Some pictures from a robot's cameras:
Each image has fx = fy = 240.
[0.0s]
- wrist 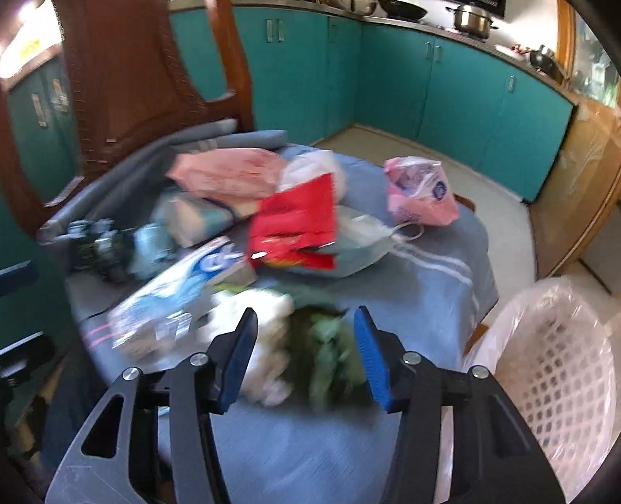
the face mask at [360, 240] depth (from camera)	172 mm
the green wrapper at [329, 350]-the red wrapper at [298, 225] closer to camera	the green wrapper
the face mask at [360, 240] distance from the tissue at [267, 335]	93 mm
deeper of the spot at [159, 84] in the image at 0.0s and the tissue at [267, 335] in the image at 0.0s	the spot at [159, 84] in the image at 0.0s
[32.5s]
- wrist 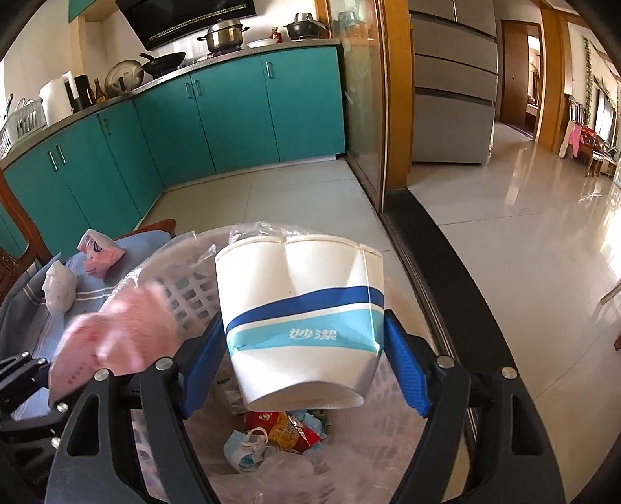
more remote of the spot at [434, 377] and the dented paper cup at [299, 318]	the dented paper cup at [299, 318]
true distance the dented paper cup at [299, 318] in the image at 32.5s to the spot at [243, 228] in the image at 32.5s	155 mm
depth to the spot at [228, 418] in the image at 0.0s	126 mm
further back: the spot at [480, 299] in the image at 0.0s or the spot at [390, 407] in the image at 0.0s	the spot at [480, 299] in the image at 0.0s
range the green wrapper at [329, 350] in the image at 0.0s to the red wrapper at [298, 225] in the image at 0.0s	86 mm
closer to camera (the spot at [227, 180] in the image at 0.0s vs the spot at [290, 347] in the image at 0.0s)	the spot at [290, 347] in the image at 0.0s
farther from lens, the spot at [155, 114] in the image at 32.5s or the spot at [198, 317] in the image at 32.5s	the spot at [155, 114] in the image at 32.5s
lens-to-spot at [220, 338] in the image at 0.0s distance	88 mm
